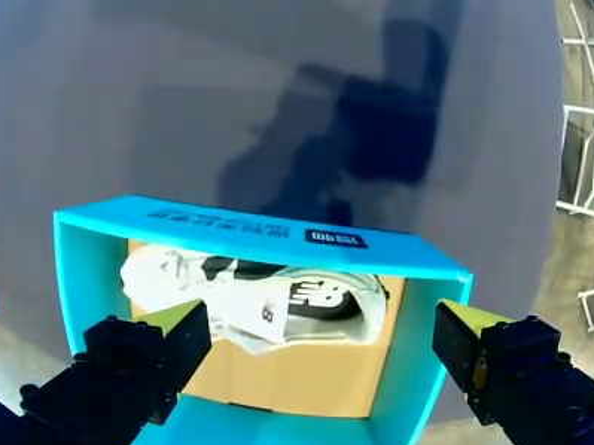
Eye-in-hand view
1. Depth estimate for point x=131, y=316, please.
~391 mm
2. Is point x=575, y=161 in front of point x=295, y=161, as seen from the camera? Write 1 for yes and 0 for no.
0
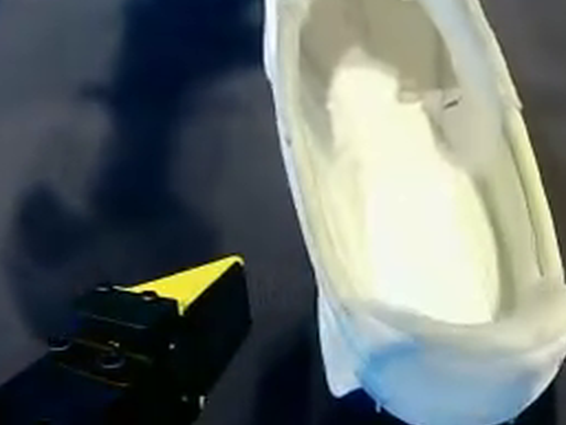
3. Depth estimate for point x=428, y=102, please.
~204 mm
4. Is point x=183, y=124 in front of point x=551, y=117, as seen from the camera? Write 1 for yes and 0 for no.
0
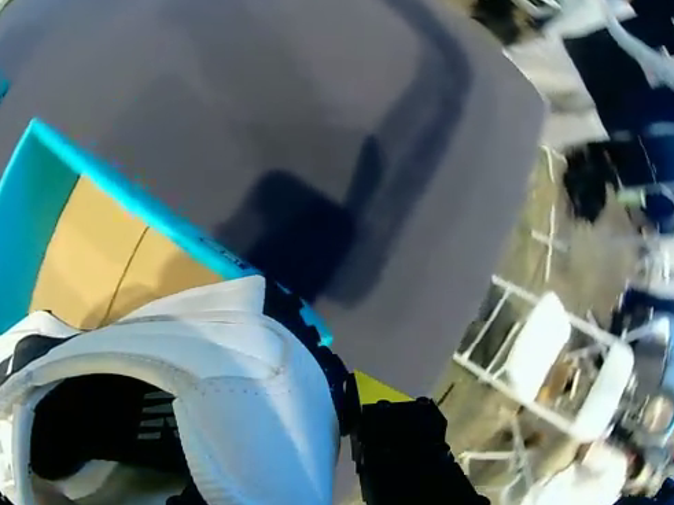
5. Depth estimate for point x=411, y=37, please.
~393 mm
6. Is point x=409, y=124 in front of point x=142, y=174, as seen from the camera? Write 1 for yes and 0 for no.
0
